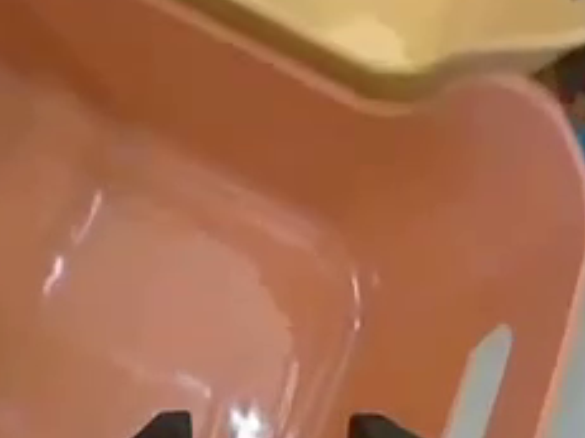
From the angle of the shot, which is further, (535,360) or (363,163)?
(363,163)

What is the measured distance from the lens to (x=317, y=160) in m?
0.309

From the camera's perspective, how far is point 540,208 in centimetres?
24.9

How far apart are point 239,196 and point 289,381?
78 mm

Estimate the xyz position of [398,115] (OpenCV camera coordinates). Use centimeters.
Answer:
(3.3, -3.3, 27.4)

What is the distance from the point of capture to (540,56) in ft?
0.867

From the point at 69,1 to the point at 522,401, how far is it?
0.632 feet

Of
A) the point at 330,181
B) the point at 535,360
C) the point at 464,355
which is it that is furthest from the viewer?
the point at 330,181

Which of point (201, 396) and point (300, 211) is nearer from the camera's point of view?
point (201, 396)

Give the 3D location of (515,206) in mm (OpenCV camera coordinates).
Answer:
(66, -3, 258)

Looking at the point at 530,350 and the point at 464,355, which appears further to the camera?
the point at 464,355

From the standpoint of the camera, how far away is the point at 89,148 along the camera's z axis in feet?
1.065

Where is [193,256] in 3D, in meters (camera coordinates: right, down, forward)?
(-0.040, 0.015, 0.323)

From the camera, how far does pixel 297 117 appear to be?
293mm

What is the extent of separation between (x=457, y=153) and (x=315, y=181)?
65mm

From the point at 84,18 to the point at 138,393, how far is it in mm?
135

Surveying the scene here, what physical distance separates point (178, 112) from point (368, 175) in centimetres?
7.5

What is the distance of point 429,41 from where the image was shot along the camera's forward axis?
0.387m

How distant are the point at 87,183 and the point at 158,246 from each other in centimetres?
3.7

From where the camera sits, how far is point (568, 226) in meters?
0.238

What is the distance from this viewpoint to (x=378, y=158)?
294 mm

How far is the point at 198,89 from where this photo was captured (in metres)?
0.299

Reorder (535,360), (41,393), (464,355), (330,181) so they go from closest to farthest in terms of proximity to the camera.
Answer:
(535,360) < (464,355) < (41,393) < (330,181)
